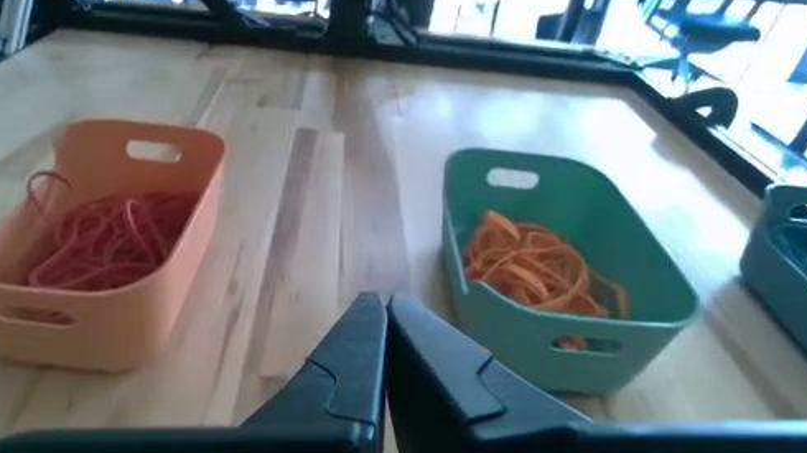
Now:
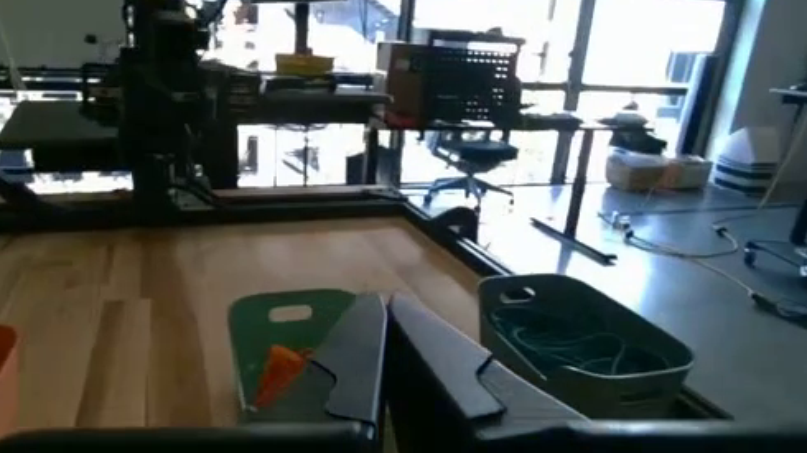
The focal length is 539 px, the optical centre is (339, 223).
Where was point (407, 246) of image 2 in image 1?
[635, 124]
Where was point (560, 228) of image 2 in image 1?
[787, 139]
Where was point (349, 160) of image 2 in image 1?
[543, 19]
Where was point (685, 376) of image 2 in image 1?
out of view
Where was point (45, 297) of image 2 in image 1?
[240, 113]
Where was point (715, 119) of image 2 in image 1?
out of view
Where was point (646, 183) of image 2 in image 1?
out of view
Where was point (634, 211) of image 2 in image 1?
out of view
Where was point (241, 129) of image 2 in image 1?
out of view
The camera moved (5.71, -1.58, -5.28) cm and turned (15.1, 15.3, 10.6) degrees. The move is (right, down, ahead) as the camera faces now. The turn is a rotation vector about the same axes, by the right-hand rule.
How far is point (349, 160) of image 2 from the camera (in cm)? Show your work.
Same point in image 1: (543, 19)
Lens distortion: small
Corrected for the turn = (543, 19) rotated by (-15.1, -15.3, -10.6) degrees = (359, 159)
Disparity in x = 359 - 349 = 10 px
Pixels from centre = 359 - 339 = 20 px
Depth = (focal length * move right - pixels from centre * move ahead) / disparity = (539 * 5.71 - 20 * (-5.28)) / 10 = (3077.69 - (-105.6)) / 10 = 3183.29 / 10 = 318.3 cm
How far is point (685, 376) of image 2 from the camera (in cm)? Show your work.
Same point in image 1: out of view, so can't triangulate
Depth by eye ≈ 34.7 cm
